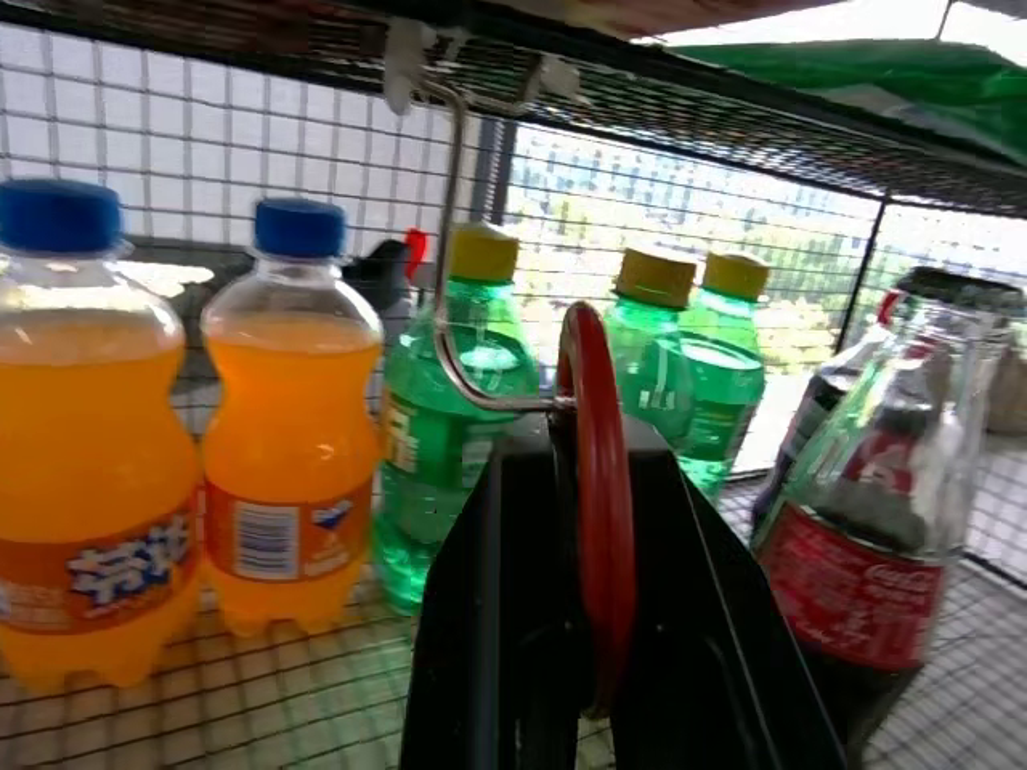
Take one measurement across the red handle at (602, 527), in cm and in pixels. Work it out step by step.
True span ≈ 4.1 cm
Endpoints: (579, 302), (619, 680)
Span in pixels = √((619 - 579)² + (680 - 302)²) = 380 px
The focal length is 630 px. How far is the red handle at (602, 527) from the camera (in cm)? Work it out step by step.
Distance = focal length × true span / span in pixels = 630 × 4.1 / 380 = 6.8 cm
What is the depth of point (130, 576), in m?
0.189
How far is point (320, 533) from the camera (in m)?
0.218
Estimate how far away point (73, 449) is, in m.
0.175
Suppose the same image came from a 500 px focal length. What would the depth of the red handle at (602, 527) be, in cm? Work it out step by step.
Distance = focal length × true span / span in pixels = 500 × 4.1 / 380 = 5.4 cm
